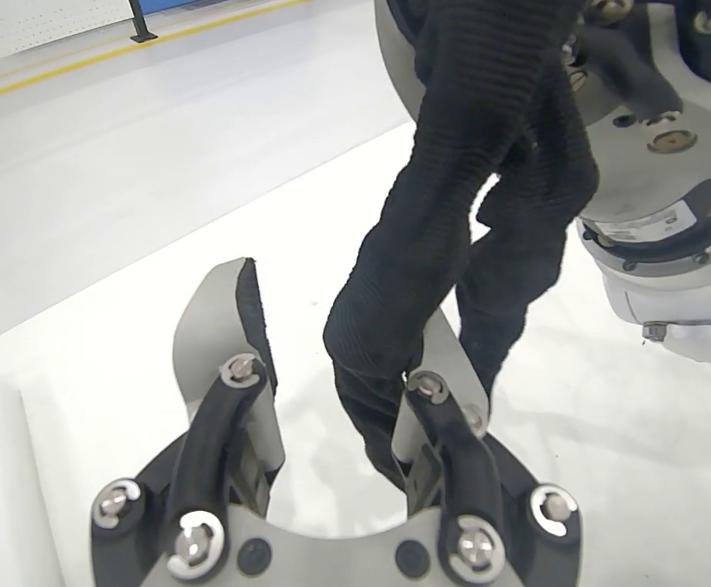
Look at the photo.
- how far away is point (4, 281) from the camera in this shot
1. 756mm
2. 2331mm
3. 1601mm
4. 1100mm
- 4
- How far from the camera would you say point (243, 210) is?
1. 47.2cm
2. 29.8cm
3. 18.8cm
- 1
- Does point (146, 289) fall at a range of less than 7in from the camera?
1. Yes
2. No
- 2
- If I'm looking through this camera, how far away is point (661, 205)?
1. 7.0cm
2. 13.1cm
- 2
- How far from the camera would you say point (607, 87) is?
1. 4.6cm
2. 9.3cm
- 2
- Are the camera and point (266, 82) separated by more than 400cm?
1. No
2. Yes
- 1
